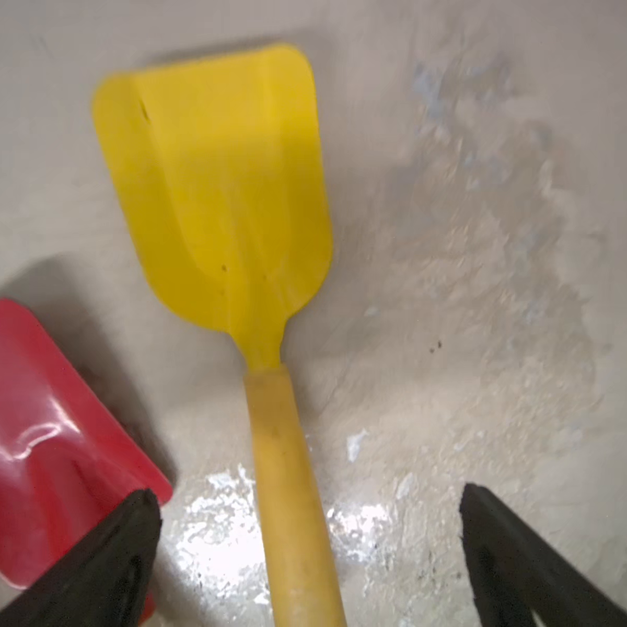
Q: What two moves in the plane at right angles to the fingers would put the TCP in line with the yellow shovel at x=213, y=190? Reply in plain English.
A: In its own frame, the gripper should go toward the yellow shovel at x=213, y=190 by 3.8 cm left and 6.5 cm up.
Q: how far ahead of the gripper tips is the yellow shovel at x=213, y=190 along its axis
Reply in plain English.
A: The approach-axis offset between the TCP and the yellow shovel at x=213, y=190 is 8.1 cm.
